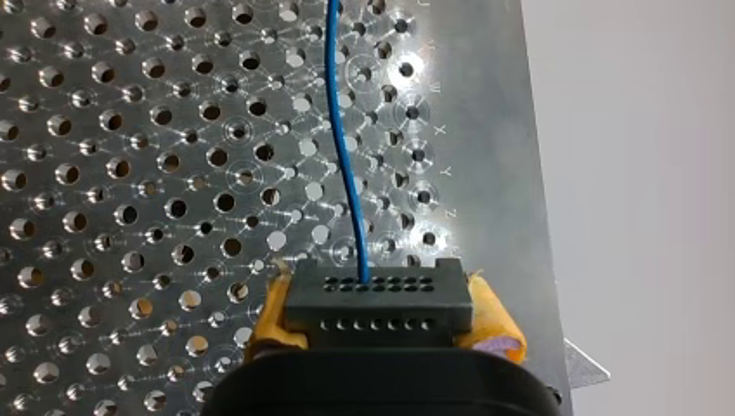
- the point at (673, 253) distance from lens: 29.2 cm.
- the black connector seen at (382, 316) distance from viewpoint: 11.9 cm.
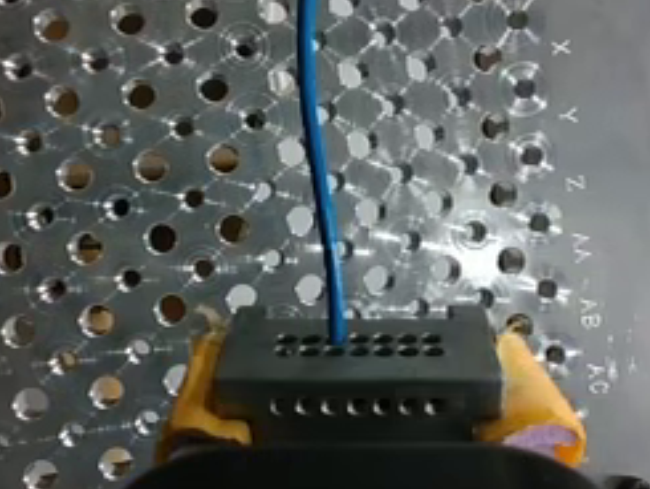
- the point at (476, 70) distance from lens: 23.3 cm.
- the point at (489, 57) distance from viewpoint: 23.5 cm.
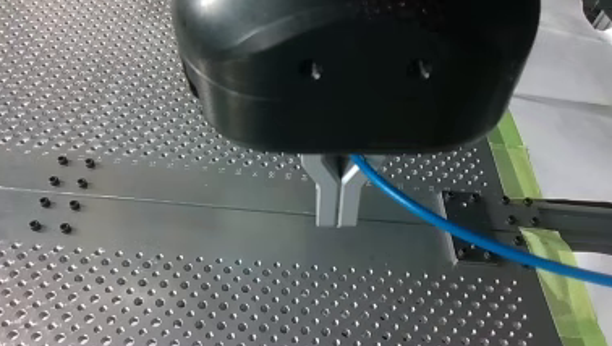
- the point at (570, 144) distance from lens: 70.4 cm.
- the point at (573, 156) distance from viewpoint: 68.9 cm.
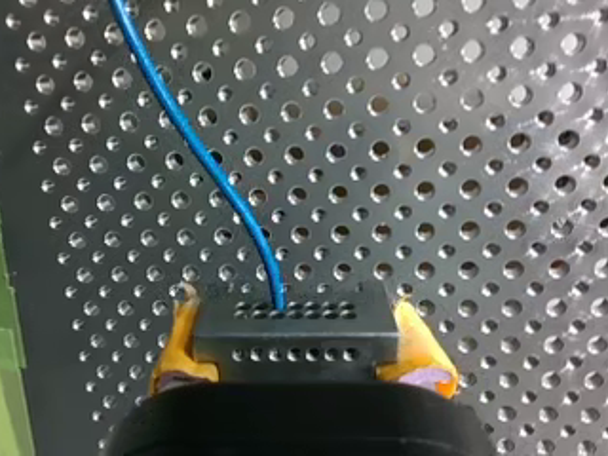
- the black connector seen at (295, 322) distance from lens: 12.5 cm.
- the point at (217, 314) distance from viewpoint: 12.9 cm.
